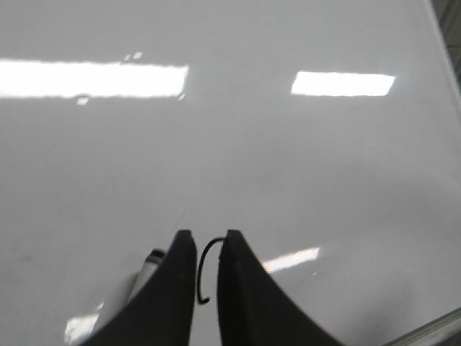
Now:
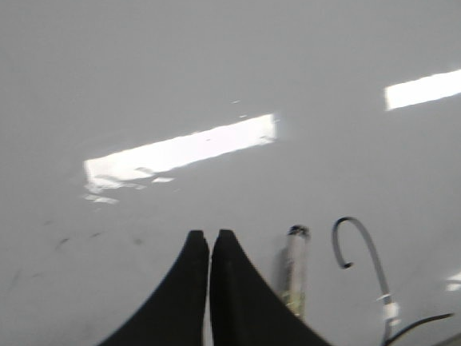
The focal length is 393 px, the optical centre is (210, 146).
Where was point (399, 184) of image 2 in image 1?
[284, 209]
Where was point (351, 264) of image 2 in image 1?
[208, 299]
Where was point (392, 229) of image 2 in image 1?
[265, 261]
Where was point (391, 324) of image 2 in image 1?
out of view
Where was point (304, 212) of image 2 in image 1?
[174, 228]
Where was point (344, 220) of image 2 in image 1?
[217, 243]
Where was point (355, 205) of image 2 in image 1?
[233, 227]
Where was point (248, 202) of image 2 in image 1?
[106, 204]
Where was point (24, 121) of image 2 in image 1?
out of view
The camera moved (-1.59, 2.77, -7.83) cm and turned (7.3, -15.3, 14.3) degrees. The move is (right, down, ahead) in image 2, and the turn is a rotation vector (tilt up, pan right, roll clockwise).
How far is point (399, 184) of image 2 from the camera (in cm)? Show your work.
In image 1: (284, 209)
Lens distortion: small
Without the rotation = (284, 209) rotated by (-7.3, 15.3, -14.3) degrees = (427, 233)
Disparity in y = 233 − 184 = 49 px
Pixels from centre = 233 − 146 = 87 px
Depth = (focal length × move down − pixels from centre × move ahead) ÷ disparity = (393 × 2.77 − 87 × (-7.83)) ÷ 49 = (1088.61 − (-681.21)) ÷ 49 = 1769.82 ÷ 49 = 36.1 cm
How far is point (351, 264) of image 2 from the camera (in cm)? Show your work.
In image 1: (208, 299)
Lens distortion: small
Without the rotation = (208, 299) rotated by (-7.3, 15.3, -14.3) degrees = (368, 351)
Disparity in y = 351 − 264 = 87 px
Pixels from centre = 351 − 146 = 205 px
Depth = (focal length × move down − pixels from centre × move ahead) ÷ disparity = (393 × 2.77 − 205 × (-7.83)) ÷ 87 = (1088.61 − (-1605.15)) ÷ 87 = 2693.76 ÷ 87 = 31.0 cm
